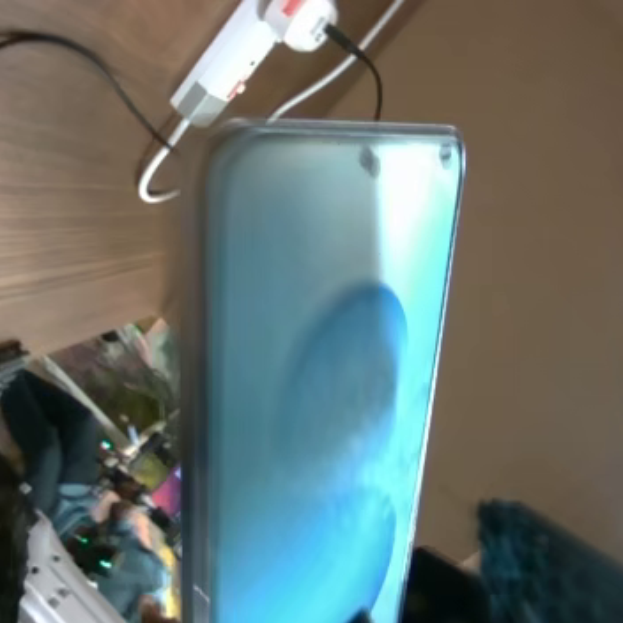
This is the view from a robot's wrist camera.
sideways and up-down fingertip shift to the phone @ (323, 220)	right: 0.9 cm; up: 4.8 cm
the phone @ (323, 220) camera depth	8.4 cm
